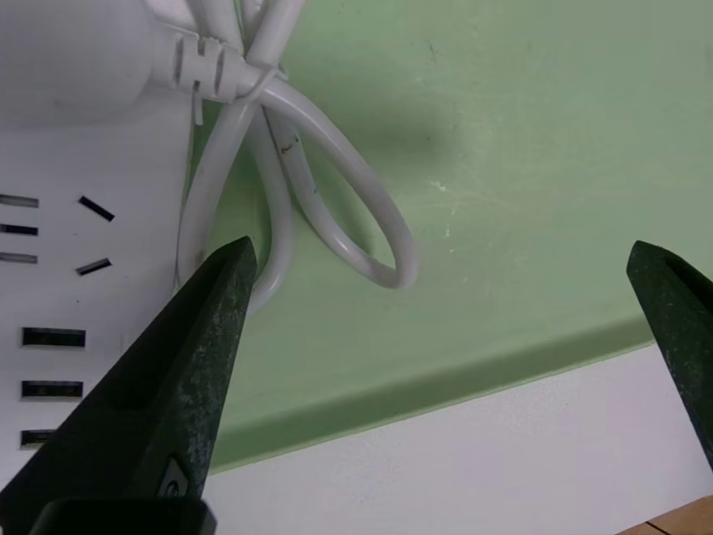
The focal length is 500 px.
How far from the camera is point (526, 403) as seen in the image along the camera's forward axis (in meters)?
0.215

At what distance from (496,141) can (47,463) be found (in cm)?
14.7

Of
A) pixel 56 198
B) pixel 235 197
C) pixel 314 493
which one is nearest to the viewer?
pixel 56 198

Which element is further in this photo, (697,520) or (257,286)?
(697,520)

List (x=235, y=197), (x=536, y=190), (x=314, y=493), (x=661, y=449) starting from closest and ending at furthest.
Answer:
(x=235, y=197) < (x=536, y=190) < (x=314, y=493) < (x=661, y=449)

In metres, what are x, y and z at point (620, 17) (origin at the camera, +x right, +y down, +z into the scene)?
(0.089, -0.084, 0.161)

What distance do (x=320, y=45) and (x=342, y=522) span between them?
0.599 ft

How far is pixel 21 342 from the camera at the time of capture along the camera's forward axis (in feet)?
0.394

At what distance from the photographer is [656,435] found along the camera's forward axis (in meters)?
0.249

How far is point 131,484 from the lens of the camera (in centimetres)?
6.6

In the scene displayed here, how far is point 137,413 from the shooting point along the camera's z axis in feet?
0.250

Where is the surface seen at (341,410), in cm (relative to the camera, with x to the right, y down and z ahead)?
(-0.5, 5.2, 18.5)

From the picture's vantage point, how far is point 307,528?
206mm

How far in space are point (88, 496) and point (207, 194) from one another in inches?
2.67

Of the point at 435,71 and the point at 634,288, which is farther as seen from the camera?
the point at 435,71

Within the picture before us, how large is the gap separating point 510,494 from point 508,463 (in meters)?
0.021

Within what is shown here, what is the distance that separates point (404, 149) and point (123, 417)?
4.46 inches

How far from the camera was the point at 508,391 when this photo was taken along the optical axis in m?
0.210

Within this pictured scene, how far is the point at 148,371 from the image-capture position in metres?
0.085

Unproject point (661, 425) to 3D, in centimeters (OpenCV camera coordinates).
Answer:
(16.0, 8.3, 24.7)

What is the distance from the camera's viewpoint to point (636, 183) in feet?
0.613

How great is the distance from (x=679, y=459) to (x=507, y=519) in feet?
0.362

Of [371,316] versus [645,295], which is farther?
[371,316]
